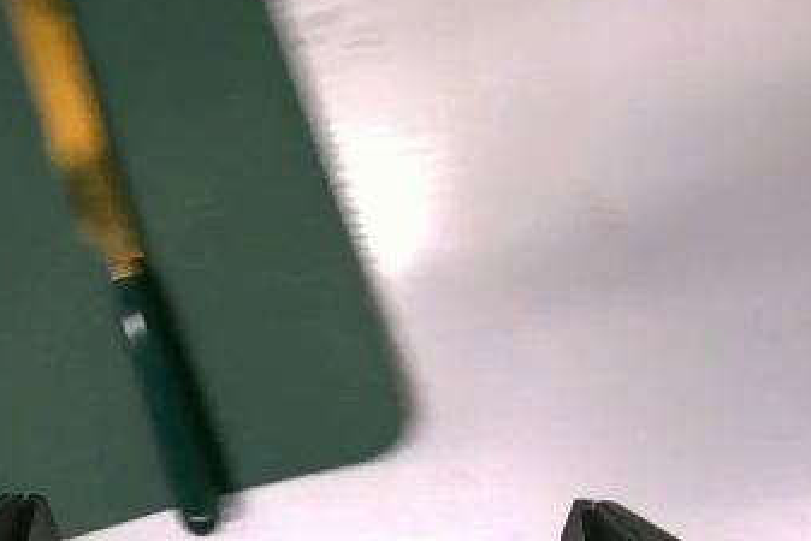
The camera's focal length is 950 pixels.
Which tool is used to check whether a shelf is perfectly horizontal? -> A spirit level is used to check whether a shelf is horizontal.
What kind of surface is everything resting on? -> A shiny white surface, perhaps a tabletop
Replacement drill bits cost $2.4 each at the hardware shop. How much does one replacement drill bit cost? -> One replacement drill bit costs $2.4.
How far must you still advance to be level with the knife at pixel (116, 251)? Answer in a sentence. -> For the fingertips to be even with the knife at pixel (116, 251), the arm must advance 12.9 centimetres.
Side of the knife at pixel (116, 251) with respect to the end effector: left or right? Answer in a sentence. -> In the photo, the knife at pixel (116, 251) is found to the left of the gripper.
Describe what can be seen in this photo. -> A knife with a gold-coloured blade and a dark green handle lies across a flat green mat with a rounded corner. The mat rests on a shiny white surface with a bright glare on it. Two dark gripper tips peek in at the bottom edge, and the picture is a bit blurry.
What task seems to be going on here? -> The gripper seems to be picking up or placing a knife, though it isn't holding anything in view.
